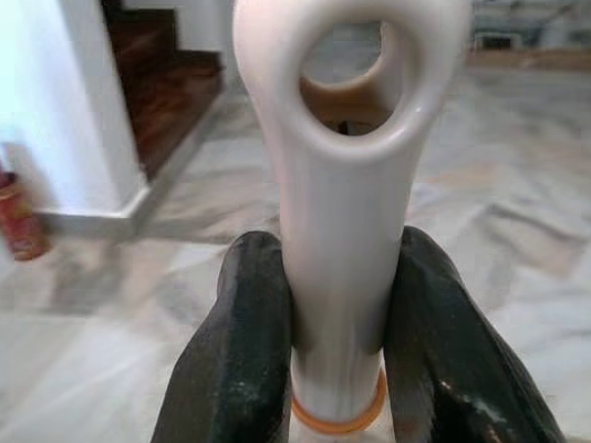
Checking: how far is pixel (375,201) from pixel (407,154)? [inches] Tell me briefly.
0.3 in
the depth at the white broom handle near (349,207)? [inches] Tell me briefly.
Roughly 2.6 in.
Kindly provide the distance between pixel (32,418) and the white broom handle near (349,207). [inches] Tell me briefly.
It comes to 40.2 in.
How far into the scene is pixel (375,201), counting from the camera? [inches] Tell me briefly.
It's 2.6 in away.
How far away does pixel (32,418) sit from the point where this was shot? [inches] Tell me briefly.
Depth: 33.9 in.
